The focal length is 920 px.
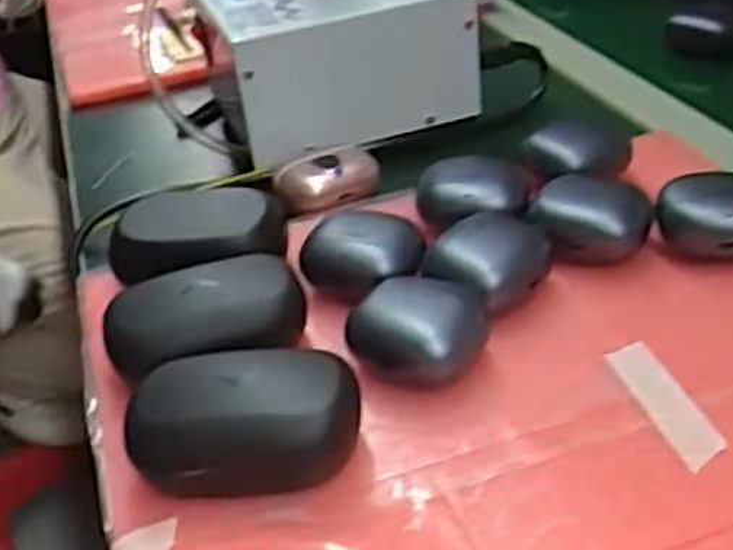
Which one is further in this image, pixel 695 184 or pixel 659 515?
pixel 695 184

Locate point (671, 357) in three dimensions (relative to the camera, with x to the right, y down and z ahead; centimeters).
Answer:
(12.7, 3.4, 38.3)

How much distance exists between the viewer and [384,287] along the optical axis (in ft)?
1.30

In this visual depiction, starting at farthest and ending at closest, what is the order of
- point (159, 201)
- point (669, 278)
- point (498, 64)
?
point (498, 64) → point (159, 201) → point (669, 278)

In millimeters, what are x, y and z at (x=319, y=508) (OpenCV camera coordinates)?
(-17, 84, 333)

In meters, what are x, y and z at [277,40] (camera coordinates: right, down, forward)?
(-0.050, -0.133, 0.513)

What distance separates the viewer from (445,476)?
34.0 centimetres

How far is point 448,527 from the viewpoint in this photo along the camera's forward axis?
12.64 inches

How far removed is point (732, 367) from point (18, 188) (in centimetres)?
87.3

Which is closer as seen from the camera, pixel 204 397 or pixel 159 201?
pixel 204 397

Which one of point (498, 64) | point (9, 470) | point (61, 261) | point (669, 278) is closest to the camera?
point (669, 278)

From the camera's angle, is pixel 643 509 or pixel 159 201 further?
pixel 159 201

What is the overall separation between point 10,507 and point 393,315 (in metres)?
1.01

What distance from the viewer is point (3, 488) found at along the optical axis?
1208mm

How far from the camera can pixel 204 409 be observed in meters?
0.34

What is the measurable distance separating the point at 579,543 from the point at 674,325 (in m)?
0.13

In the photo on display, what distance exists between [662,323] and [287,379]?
170 mm

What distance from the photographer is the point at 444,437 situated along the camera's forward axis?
356 millimetres

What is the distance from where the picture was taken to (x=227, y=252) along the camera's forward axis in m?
0.42

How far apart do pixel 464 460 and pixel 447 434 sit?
0.63 inches

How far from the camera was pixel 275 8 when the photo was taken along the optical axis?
0.55 metres

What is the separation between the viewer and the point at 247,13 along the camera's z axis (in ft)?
1.77

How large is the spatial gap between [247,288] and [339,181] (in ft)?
0.44
